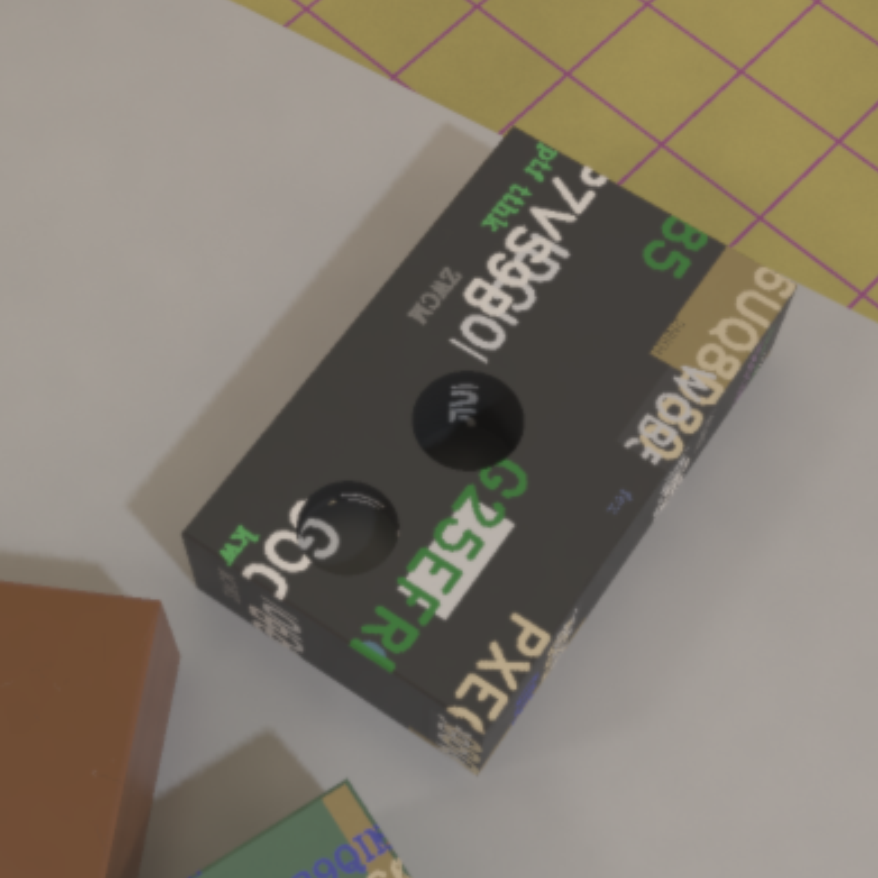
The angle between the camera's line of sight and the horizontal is 63°.
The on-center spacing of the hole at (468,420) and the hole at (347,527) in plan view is 3 centimeters.
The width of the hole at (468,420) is 2 centimeters.
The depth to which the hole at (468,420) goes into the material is 2 centimeters.
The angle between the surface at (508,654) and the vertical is 90°.
